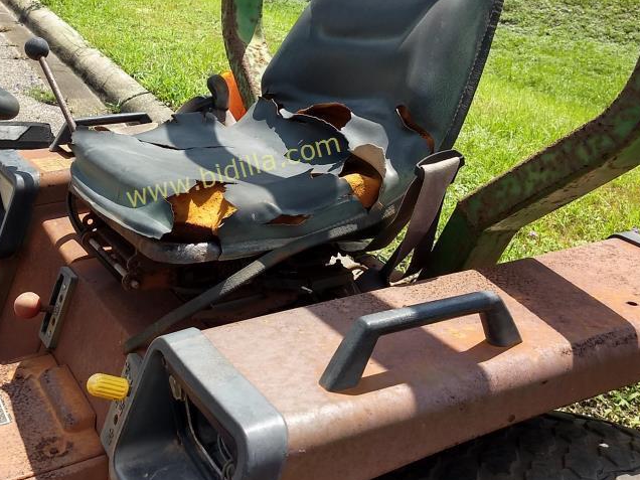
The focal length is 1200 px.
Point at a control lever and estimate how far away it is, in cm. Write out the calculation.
Position in the image: (41, 58)
Edges: (33, 37), (69, 135)
Size in pixels = √((69 - 33)² + (135 - 37)²) = 104 px
True size ≈ 16.7 cm
Depth = focal length × true size / size in pixels = 1200 × 16.7 / 104 = 192.7 cm
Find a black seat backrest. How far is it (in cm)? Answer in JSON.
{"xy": [398, 25], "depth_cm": 180.9}
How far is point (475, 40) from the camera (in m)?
1.713
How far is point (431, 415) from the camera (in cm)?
135.9
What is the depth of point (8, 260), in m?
1.958
